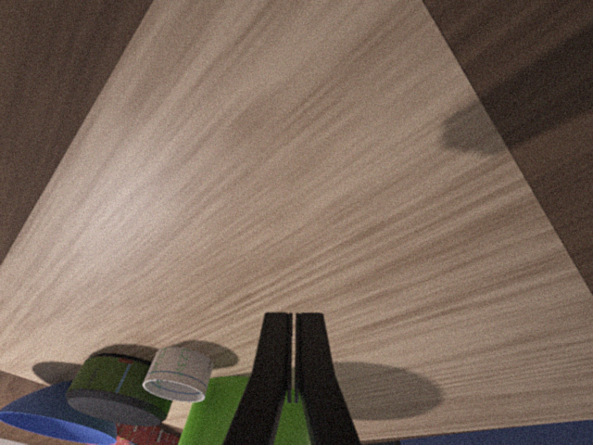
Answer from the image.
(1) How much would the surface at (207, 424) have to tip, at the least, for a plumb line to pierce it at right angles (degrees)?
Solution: 89
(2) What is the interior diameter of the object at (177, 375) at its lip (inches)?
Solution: 2
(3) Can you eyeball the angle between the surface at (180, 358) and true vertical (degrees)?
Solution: 1
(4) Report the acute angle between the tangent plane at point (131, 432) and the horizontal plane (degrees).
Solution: 90
